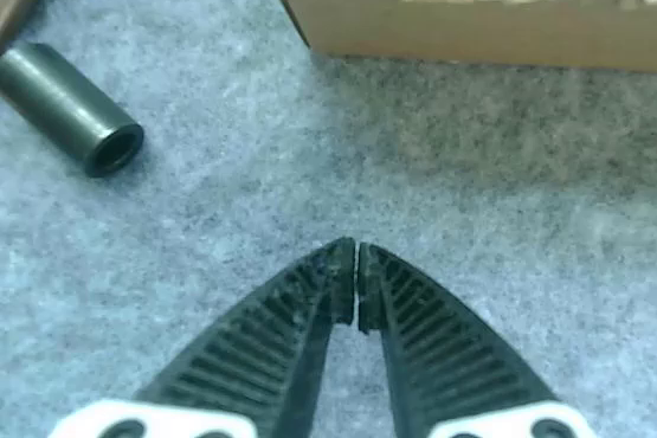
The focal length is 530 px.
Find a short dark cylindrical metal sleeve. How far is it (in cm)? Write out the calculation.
Position in the image: (51, 94)
Opposite edges: (43, 133), (89, 81)
Span in the image = √((89 - 43)² + (133 - 81)²) = 69 px
Actual span ≈ 1.6 cm
Depth = focal length × actual span / span in the image = 530 × 1.6 / 69 = 12.3 cm
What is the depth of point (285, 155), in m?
0.14
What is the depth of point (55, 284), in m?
0.14
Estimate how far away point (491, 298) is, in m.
0.13
